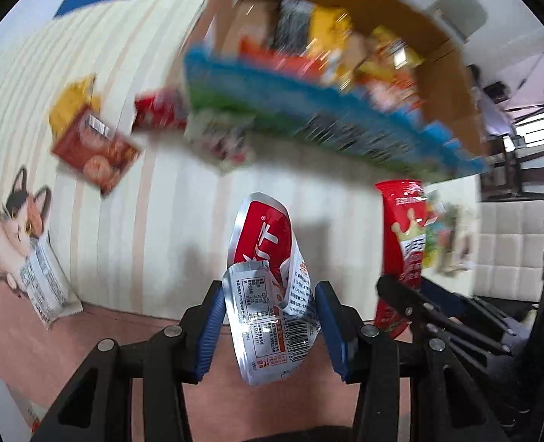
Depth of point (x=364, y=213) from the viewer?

about 25.4 centimetres

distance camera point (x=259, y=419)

about 22.0 centimetres

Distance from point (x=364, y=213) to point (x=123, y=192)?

about 25.6 centimetres

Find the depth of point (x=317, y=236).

about 23.9 centimetres

